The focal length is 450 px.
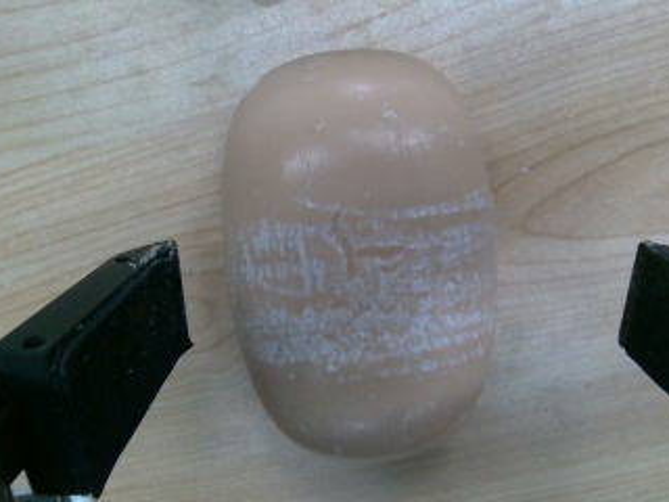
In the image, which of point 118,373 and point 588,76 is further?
point 588,76

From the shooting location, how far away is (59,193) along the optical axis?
0.112 metres

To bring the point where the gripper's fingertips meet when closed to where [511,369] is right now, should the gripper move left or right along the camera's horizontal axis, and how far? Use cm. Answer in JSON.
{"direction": "right", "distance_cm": 3.2}

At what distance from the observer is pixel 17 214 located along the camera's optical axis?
0.114m

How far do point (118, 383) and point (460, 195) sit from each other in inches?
2.62

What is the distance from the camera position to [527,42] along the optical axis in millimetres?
103

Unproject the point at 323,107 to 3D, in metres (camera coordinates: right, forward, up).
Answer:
(-0.002, 0.084, 0.026)

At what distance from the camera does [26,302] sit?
0.388ft

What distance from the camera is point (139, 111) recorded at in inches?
4.25

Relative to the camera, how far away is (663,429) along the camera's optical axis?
12.1 centimetres

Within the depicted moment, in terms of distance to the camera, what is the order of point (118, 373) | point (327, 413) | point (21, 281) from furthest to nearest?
point (21, 281), point (327, 413), point (118, 373)

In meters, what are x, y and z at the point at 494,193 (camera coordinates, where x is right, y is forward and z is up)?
(0.040, 0.110, 0.014)

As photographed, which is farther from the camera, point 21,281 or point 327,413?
point 21,281

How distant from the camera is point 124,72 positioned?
106 mm

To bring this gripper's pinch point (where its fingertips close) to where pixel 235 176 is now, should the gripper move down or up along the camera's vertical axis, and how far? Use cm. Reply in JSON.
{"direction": "up", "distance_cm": 2.1}

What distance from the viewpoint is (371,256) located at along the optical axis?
8.5 centimetres

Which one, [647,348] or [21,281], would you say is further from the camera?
[21,281]

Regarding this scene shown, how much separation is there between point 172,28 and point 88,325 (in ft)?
0.239

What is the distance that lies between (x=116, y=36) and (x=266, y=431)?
0.105m

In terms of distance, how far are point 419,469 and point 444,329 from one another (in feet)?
0.194

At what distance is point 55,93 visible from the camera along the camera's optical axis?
0.108m

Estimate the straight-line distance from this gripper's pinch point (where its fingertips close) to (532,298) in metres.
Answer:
0.036

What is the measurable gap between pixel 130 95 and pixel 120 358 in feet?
0.216

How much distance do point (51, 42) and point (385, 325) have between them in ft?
0.324

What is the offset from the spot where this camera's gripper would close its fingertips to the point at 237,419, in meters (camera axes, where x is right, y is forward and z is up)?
(-0.042, 0.012, -0.039)

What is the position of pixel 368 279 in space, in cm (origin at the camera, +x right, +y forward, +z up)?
(0.7, 8.6, -0.5)

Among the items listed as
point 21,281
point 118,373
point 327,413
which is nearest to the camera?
point 118,373
